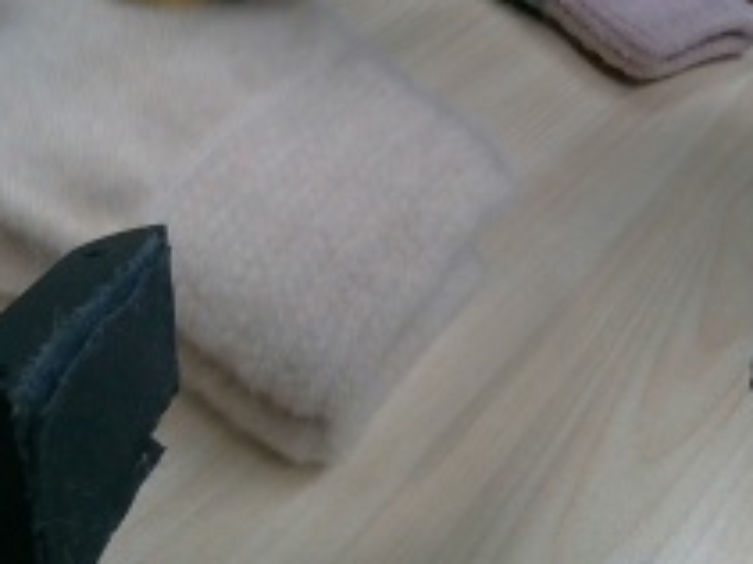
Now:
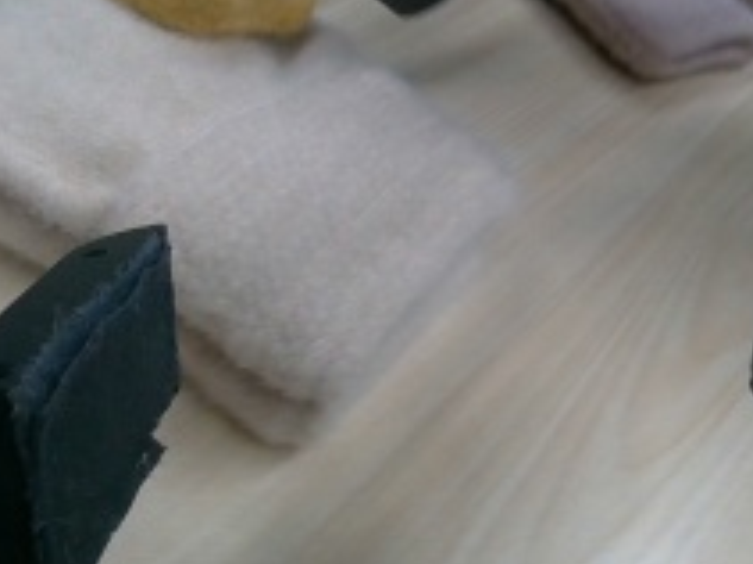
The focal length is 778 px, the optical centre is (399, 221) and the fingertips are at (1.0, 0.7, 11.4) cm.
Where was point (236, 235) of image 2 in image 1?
[239, 269]
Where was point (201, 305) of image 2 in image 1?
[212, 338]
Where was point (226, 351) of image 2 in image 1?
[239, 377]
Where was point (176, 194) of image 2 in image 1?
[181, 229]
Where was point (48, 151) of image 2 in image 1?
[57, 194]
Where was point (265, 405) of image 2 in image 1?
[285, 426]
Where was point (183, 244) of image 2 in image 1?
[190, 280]
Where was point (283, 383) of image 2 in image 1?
[293, 403]
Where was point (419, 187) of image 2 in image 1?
[415, 197]
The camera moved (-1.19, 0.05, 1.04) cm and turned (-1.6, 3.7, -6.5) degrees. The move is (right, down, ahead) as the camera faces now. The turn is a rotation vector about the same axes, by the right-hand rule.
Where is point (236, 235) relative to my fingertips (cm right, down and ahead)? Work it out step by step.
Match in image 1: (239, 269)
Lens distortion: small
With the camera's turn undone = (239, 269) rotated by (1.6, -3.7, 6.5) degrees = (183, 226)
Shift in x = 183 − 236 = -53 px
Pixels from centre = 183 − 399 = -216 px
Depth = (focal length × move right − pixels from centre × move ahead) ÷ shift = (778 × (-1.19) − (-216) × 1.04) ÷ (-53) = (-925.82 − (-224.64)) ÷ (-53) = -701.18 ÷ (-53) = 13.2 cm
Right of the camera = (x − centre x) × depth ÷ focal length = (236 − 399) × 13.2 ÷ 778 = -2.8 cm
Down from the camera = (y − centre y) × depth ÷ focal length = (235 − 221) × 13.2 ÷ 778 = 0.2 cm
From the fingertips = (right, down, depth) − fingertips = (-2.8, 0.2, 13.2) − (1.0, 0.7, 11.4) = (-3.8, -0.5, 1.8) cm
Would closing now pinch that exact spot? no
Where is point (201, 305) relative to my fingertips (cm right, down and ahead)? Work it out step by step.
Match in image 1: (212, 338)
Lens distortion: small
With the camera's turn undone = (212, 338) rotated by (1.6, -3.7, 6.5) degrees = (148, 293)
Shift in x = 148 − 201 = -53 px
Pixels from centre = 148 − 399 = -251 px
Depth = (focal length × move right − pixels from centre × move ahead) ÷ shift = (778 × (-1.19) − (-251) × 1.04) ÷ (-53) = (-925.82 − (-261.04)) ÷ (-53) = -664.78 ÷ (-53) = 12.5 cm
Right of the camera = (x − centre x) × depth ÷ focal length = (201 − 399) × 12.5 ÷ 778 = -3.2 cm
Down from the camera = (y − centre y) × depth ÷ focal length = (305 − 221) × 12.5 ÷ 778 = 1.3 cm
From the fingertips = (right, down, depth) − fingertips = (-3.2, 1.3, 12.5) − (1.0, 0.7, 11.4) = (-4.2, 0.6, 1.1) cm
Would closing now pinch that exact spot? maybe
